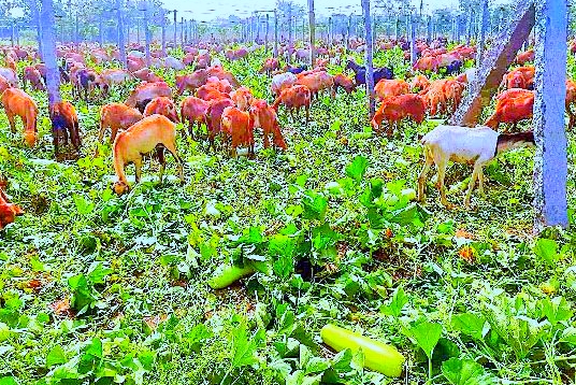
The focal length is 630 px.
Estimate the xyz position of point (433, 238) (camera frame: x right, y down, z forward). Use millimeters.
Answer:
(1354, 425, 5808)

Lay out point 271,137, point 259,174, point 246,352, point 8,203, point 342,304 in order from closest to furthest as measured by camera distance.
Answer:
point 246,352, point 342,304, point 8,203, point 259,174, point 271,137

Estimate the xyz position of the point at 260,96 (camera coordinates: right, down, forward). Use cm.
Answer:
(-73, -256, 1667)

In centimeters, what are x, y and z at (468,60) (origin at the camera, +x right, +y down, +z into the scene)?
(665, -486, 2302)

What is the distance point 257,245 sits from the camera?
5238 millimetres

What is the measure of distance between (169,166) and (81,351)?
6057 millimetres

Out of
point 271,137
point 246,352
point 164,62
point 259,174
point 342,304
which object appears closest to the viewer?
point 246,352

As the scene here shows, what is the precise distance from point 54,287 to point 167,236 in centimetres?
132

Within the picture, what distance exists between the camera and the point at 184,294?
5116 mm

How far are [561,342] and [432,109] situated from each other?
9282 mm

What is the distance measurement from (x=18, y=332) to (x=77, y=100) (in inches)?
578

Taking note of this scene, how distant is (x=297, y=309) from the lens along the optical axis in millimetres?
4708

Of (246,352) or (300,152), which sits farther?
(300,152)

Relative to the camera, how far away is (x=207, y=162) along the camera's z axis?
9.36 metres

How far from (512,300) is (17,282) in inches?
161

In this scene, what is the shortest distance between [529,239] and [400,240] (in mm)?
1387

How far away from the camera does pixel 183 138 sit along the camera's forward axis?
39.7 feet

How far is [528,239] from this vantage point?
6195 mm

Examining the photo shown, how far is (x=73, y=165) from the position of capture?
32.3ft

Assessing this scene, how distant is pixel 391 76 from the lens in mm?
19574

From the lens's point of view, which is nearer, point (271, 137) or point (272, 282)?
point (272, 282)

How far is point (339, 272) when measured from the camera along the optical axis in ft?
17.3

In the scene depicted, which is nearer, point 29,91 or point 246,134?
point 246,134
